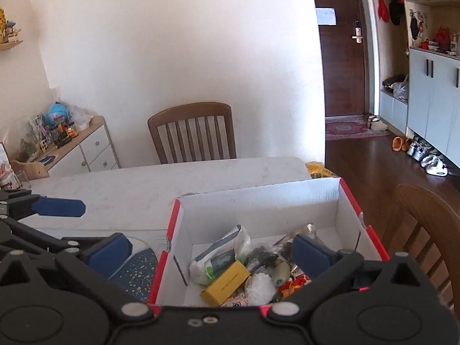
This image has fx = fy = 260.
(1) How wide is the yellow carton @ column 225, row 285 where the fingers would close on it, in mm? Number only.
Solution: 33
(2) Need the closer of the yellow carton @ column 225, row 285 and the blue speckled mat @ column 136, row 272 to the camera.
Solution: yellow carton
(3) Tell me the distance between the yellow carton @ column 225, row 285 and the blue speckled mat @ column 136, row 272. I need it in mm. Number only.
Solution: 188
